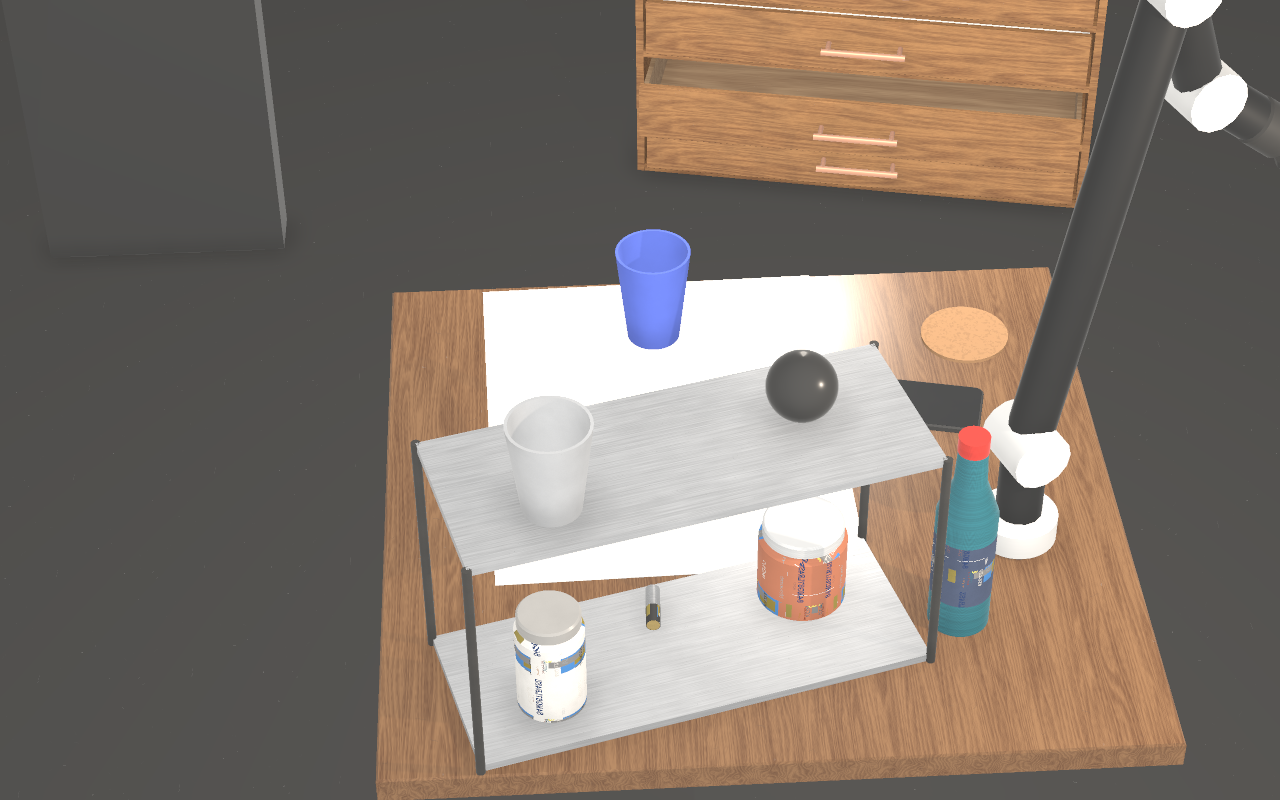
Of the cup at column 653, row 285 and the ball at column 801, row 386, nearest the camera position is the ball.
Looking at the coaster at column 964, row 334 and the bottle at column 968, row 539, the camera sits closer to the bottle.
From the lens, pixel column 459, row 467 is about 2.32m away.
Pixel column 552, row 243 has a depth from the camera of 4.35m.
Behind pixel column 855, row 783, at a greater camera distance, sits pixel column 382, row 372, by 0.67m.
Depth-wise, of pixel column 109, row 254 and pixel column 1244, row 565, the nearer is pixel column 1244, row 565.
